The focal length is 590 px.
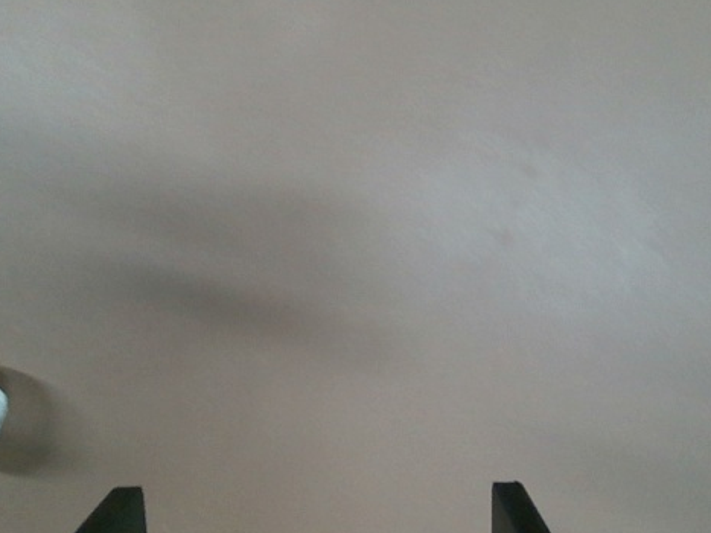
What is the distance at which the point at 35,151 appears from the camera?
0.40m

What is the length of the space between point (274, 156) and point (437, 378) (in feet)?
0.62

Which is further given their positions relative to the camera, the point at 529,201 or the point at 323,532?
the point at 323,532

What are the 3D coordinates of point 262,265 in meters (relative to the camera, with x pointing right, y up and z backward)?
(-0.063, 0.000, -0.403)

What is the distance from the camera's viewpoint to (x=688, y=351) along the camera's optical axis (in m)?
0.41

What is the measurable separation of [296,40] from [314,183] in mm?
93

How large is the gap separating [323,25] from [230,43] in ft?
0.20

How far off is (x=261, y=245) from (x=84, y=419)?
178 mm

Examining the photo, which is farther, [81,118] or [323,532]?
[323,532]

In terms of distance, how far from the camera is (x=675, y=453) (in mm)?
415

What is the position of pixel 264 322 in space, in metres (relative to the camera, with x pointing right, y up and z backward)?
(-0.063, -0.038, -0.407)

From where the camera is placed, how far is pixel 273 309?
15.99 inches

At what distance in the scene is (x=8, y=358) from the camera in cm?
41.1

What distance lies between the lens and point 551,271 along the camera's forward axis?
1.318 feet

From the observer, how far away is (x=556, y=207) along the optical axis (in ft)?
1.30

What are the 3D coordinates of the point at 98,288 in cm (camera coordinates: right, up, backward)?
(-17.7, -1.5, -40.5)

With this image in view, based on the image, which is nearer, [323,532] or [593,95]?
[593,95]

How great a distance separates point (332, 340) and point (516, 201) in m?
0.16

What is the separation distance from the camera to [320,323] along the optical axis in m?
0.41

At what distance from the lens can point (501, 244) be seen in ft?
1.31

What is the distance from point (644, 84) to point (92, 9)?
0.37 m
